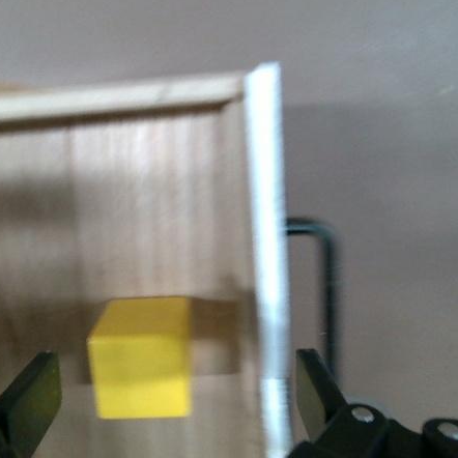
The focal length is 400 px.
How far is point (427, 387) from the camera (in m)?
0.39
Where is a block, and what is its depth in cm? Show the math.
Location: (138, 343)
Edges: (138, 298), (138, 418)
Apparent span = 418 − 298 = 120 px
True span ≈ 6.1 cm
Depth = focal length × true span / apparent span = 400 × 6.1 / 120 = 20.3 cm
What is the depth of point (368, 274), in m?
0.37
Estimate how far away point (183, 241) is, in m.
0.23
